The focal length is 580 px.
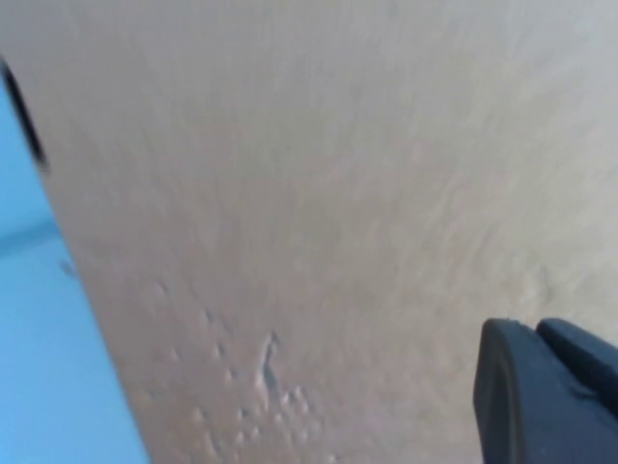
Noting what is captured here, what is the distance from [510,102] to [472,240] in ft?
0.227

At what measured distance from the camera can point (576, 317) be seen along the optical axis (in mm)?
203

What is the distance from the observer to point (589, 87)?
25.2cm

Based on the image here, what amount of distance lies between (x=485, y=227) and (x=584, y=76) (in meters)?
0.095

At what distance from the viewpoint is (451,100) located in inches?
9.55

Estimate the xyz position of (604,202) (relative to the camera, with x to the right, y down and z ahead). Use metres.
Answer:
(0.115, -0.014, 0.225)

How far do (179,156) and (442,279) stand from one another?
10.7 centimetres

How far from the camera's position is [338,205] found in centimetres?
21.6

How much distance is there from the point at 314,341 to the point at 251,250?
1.54 inches

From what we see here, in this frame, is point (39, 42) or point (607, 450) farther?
point (39, 42)

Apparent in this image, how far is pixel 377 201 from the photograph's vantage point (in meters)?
0.218

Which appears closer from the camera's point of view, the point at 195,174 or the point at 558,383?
the point at 558,383

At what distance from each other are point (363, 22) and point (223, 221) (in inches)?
4.56

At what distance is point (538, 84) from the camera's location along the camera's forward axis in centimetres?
25.0

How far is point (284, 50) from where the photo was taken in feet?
0.815

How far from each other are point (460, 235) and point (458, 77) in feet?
0.250

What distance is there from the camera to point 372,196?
0.716 ft

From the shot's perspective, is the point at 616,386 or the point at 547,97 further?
the point at 547,97

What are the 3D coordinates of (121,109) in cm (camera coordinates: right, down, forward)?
(-7.0, -5.1, 22.9)

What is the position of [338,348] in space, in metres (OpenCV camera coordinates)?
(0.012, 0.036, 0.192)

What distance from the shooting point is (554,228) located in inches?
8.57
